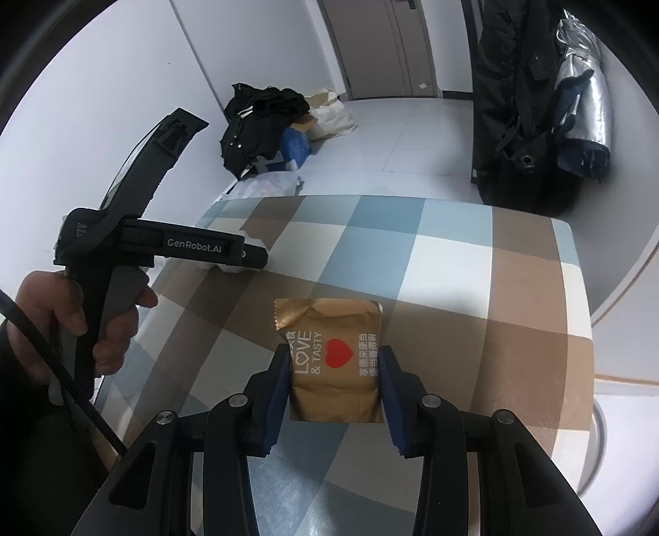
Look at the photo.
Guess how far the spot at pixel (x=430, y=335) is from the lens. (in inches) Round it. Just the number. 6
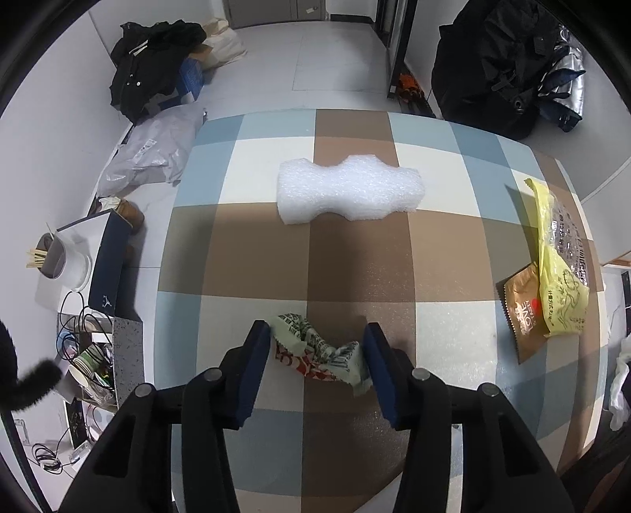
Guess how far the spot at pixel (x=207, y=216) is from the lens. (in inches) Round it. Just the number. 6
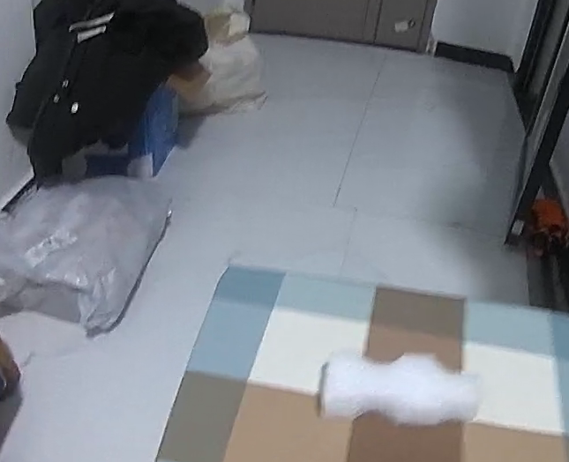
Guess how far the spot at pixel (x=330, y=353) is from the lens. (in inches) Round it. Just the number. 13
